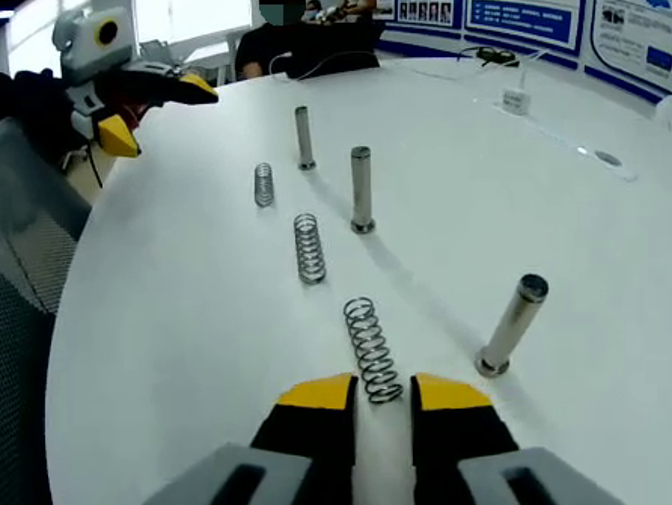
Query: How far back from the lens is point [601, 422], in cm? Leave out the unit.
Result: 9
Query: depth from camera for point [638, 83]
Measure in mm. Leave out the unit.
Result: 1017
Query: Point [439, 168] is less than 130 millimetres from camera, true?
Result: No.
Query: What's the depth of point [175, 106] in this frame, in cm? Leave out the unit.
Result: 57
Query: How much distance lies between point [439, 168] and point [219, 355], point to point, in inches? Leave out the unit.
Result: 9
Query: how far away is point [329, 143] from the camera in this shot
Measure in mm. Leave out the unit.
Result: 328
